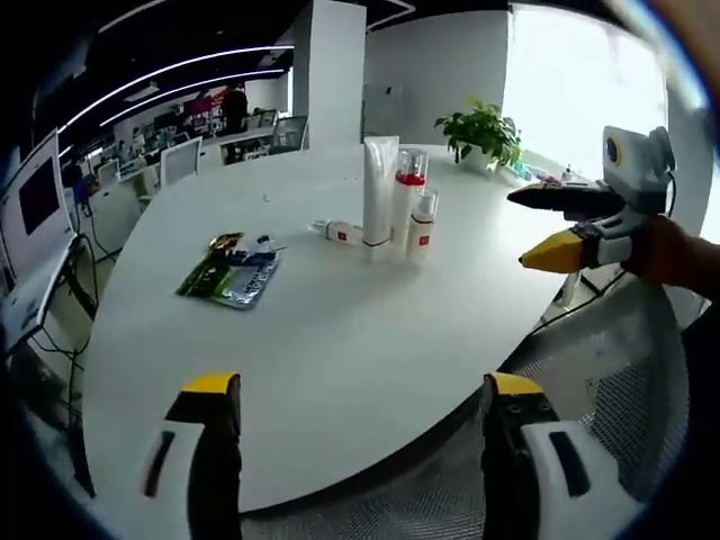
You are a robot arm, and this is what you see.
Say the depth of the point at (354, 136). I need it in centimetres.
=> 288.6cm
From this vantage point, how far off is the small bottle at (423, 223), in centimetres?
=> 30.8cm
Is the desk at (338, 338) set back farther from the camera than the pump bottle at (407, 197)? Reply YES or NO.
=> NO
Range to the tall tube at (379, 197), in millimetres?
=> 298mm
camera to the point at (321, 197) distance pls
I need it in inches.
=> 22.0in
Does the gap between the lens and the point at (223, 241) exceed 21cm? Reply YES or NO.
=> YES
